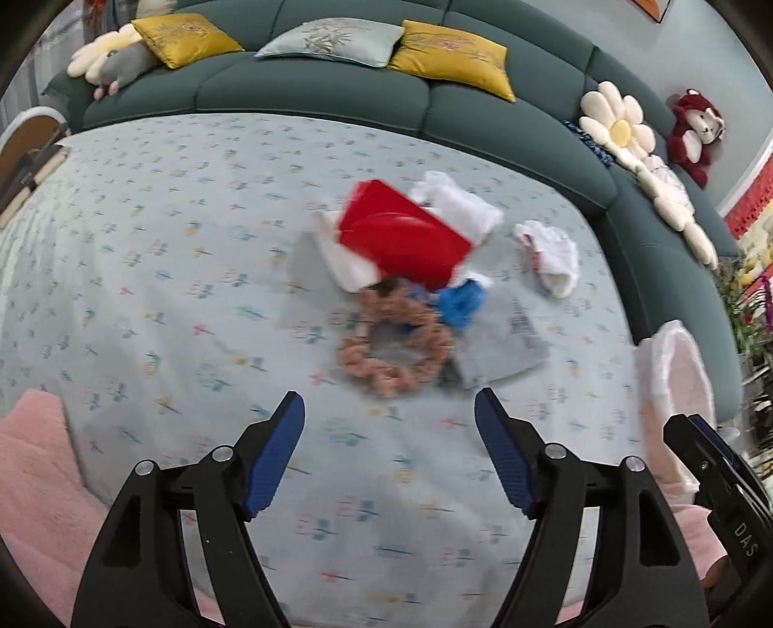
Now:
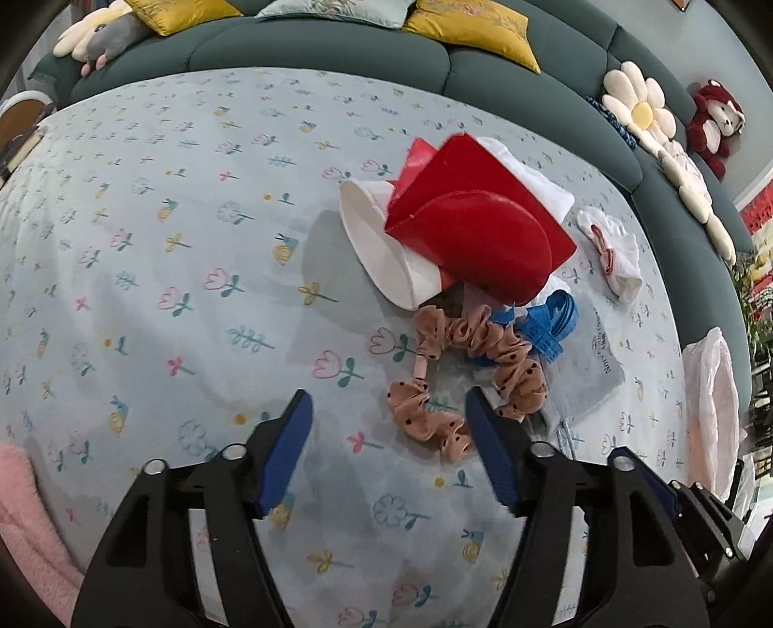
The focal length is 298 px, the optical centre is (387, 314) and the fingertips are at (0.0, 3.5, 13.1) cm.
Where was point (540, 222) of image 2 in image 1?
[437, 231]
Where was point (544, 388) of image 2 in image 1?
[448, 343]
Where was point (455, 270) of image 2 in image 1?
[385, 266]
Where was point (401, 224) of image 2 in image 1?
[344, 236]
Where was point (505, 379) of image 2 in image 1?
[419, 336]
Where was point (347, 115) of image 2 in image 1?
[327, 158]
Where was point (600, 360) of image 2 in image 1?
[521, 337]
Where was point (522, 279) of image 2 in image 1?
[433, 271]
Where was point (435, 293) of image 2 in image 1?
[374, 282]
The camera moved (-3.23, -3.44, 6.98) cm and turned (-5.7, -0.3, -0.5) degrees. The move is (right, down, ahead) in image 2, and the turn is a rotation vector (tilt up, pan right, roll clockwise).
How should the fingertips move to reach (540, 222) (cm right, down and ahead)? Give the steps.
Match in image 1: (437, 231)
Lens distortion: too large to triangulate
Estimated depth ≈ 11.5 cm
Right of the camera ≈ 6.8 cm
Down from the camera ≈ -4.0 cm
Offset = (right, down, depth) - fingertips = (6.8, -4.0, 11.5) - (0.0, 3.5, 13.1) = (6.8, -7.5, -1.6) cm
Would the fingertips close on that exact spot? no
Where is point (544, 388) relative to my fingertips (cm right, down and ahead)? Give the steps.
Match in image 1: (448, 343)
Lens distortion: too large to triangulate
Estimated depth ≈ 12.5 cm
Right of the camera ≈ 7.5 cm
Down from the camera ≈ 3.6 cm
Offset = (right, down, depth) - fingertips = (7.5, 3.6, 12.5) - (0.0, 3.5, 13.1) = (7.5, 0.1, -0.6) cm
Would the fingertips close on that exact spot? no
